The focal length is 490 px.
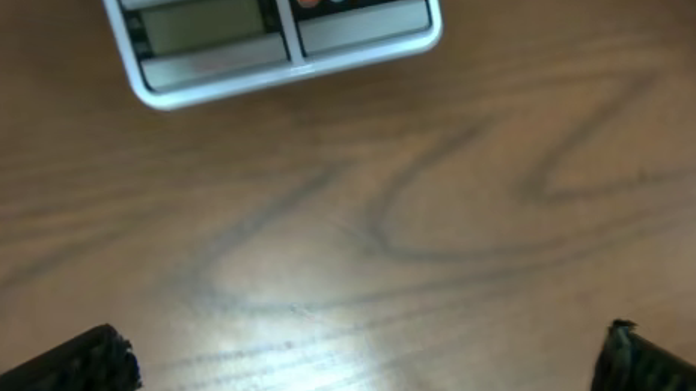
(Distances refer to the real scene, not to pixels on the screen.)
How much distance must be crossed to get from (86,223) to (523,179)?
227 mm

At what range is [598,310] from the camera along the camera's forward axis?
283 mm

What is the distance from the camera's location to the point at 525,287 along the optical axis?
27.5 centimetres

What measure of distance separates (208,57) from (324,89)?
5.9 cm

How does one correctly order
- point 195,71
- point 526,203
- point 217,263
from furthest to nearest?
1. point 526,203
2. point 217,263
3. point 195,71

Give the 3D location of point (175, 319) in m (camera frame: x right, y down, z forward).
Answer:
(-0.086, 0.062, 0.247)

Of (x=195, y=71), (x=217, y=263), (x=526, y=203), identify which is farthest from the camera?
(x=526, y=203)

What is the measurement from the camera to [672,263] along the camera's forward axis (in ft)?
0.950

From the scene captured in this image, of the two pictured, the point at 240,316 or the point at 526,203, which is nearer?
the point at 240,316

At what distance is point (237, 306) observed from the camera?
0.826ft

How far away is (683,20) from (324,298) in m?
0.266

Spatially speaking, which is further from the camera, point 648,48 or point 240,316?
point 648,48

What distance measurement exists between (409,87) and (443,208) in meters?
0.067

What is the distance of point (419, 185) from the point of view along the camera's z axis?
10.33 inches

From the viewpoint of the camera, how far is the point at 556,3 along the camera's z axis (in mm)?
268

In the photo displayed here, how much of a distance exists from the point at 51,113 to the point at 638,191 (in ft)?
1.041

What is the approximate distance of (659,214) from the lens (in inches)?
11.26

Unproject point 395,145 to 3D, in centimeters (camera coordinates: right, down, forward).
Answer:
(2.5, -2.7, 25.9)

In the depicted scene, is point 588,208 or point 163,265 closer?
point 163,265

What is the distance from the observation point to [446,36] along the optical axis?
260mm

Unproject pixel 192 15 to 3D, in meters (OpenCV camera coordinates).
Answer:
(-0.070, -0.081, 0.222)

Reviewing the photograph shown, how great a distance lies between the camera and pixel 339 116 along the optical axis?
254mm

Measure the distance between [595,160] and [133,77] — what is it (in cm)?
24.9
